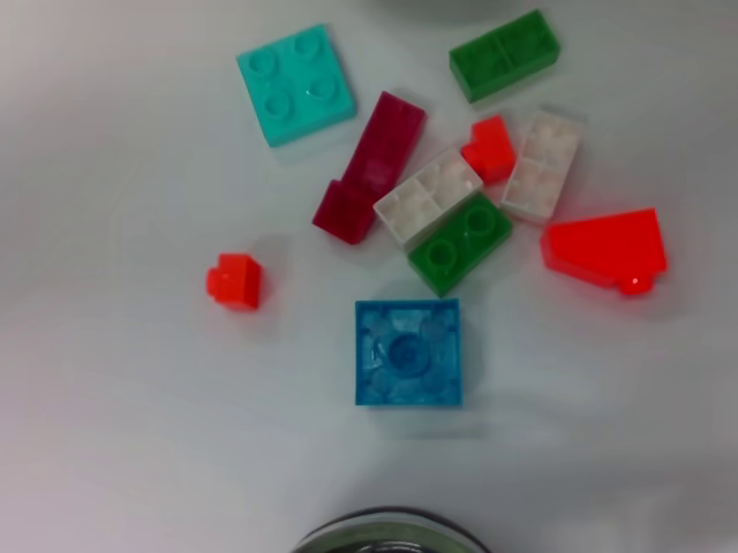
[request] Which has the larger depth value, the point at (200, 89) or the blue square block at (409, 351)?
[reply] The point at (200, 89).
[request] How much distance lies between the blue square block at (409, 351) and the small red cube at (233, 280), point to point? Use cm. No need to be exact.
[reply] 6 centimetres.
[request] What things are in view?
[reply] Toy building blocks in red, dark red, green, white, teal and blue lie on a pale surface, with part of a round object at the bottom edge.
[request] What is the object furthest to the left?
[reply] It is a small red toy block with a stud on its side.
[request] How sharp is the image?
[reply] Slightly soft and blurry.
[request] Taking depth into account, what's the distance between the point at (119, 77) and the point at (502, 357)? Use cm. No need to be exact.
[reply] 16 centimetres.
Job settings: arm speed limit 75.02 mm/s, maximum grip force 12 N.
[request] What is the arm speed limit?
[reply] The arm speed limit is 75.02 mm/s.
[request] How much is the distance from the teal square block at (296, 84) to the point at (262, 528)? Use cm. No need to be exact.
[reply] 14 centimetres.
